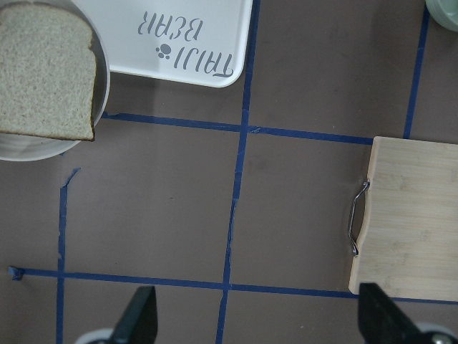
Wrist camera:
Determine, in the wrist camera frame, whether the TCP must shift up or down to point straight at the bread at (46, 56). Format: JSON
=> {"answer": "up"}
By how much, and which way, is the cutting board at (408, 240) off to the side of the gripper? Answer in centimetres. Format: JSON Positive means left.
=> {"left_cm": -24.7}
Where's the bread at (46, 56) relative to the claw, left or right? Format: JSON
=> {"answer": "left"}
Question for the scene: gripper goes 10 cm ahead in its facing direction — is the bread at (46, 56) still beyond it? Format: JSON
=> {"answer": true}
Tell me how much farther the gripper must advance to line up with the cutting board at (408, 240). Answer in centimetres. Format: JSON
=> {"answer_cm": 32.1}
